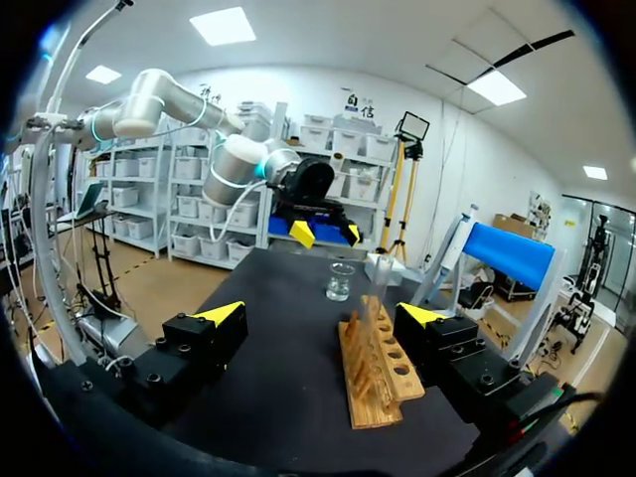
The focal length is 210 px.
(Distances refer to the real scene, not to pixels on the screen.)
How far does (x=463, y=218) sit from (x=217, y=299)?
56.7cm

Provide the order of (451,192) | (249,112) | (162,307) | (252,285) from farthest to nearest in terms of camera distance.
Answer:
1. (451,192)
2. (249,112)
3. (162,307)
4. (252,285)

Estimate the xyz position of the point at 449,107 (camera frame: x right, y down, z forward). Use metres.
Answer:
(1.819, -1.773, 2.201)

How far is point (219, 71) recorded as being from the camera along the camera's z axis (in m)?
2.012

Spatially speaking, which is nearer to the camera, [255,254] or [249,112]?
[255,254]

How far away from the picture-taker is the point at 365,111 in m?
2.233

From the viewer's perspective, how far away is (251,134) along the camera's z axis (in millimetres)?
1796

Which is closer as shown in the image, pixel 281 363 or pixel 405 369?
pixel 405 369

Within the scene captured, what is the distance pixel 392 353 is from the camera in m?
0.243

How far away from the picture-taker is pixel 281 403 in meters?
0.209

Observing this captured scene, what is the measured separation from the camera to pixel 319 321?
424mm

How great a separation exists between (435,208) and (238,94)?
2.976 meters

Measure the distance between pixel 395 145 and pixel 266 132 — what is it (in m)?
1.323

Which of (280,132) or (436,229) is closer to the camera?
(280,132)

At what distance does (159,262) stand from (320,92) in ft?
9.188

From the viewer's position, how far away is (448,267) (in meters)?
0.366

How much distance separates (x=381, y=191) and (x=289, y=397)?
2.304 metres

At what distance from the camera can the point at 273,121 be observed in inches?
68.90

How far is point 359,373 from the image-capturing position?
9.44 inches

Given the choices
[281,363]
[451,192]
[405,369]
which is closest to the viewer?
[405,369]

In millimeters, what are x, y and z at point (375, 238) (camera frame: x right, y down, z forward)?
(619, 72, 2413)

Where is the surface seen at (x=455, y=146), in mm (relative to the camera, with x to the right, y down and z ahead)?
(1863, -1193, 2328)

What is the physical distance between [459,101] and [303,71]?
2180mm
